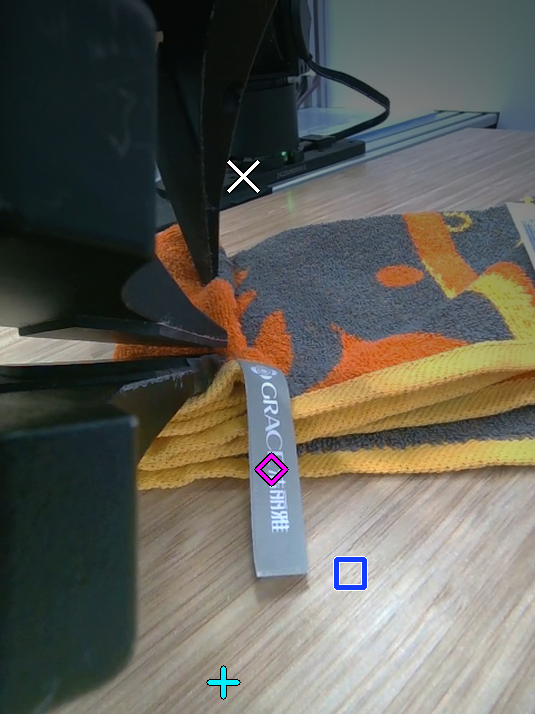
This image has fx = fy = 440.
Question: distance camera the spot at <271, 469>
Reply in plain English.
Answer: Measured from the camera, the spot at <271, 469> is 10.9cm away.

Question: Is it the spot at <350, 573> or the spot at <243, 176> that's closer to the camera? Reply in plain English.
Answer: When the spot at <350, 573> and the spot at <243, 176> are compared by distance to the camera, the closer is the spot at <350, 573>.

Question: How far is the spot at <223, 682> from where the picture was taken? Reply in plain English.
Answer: The spot at <223, 682> is at a depth of 8.3cm.

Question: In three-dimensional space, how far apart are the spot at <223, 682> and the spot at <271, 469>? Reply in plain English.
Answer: The estimated distance from the spot at <271, 469> to the spot at <223, 682> is 4.4cm.

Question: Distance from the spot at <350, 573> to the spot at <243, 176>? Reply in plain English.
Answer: From the spot at <243, 176> to the spot at <350, 573> it is 32.9cm.

